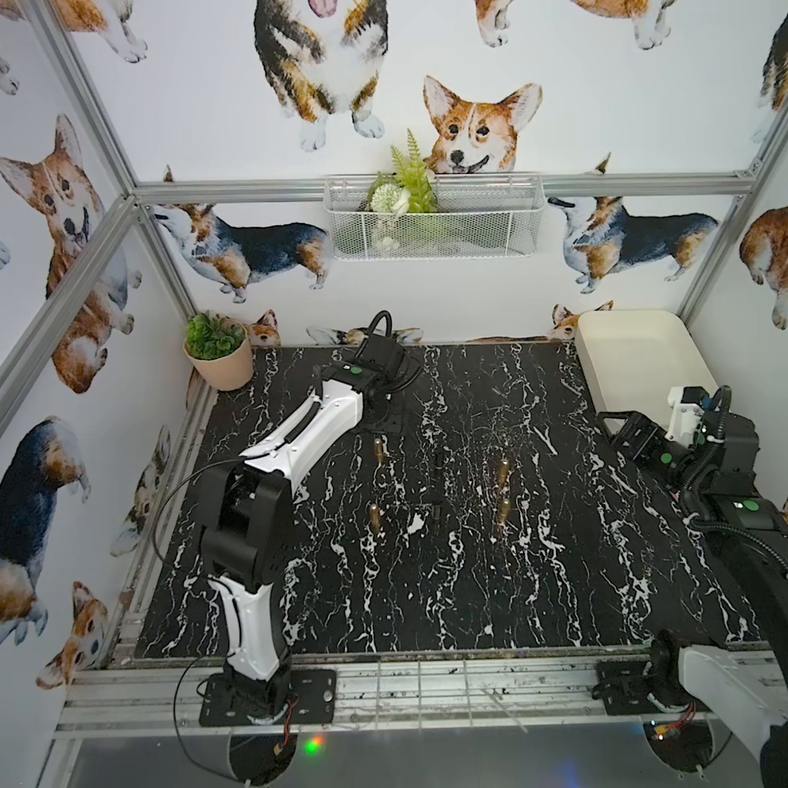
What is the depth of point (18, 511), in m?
0.67
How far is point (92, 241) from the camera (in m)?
0.83
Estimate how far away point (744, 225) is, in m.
1.00
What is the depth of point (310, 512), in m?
0.95
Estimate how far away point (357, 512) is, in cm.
95.4
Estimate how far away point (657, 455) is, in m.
0.70
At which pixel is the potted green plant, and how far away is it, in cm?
(218, 345), 105.0 cm
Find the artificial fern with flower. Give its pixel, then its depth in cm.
(409, 189), 83.1 cm
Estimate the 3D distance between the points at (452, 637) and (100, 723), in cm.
54.7
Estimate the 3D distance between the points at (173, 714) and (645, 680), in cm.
69.9
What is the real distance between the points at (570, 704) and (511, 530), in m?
0.28
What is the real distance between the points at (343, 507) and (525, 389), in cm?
50.0
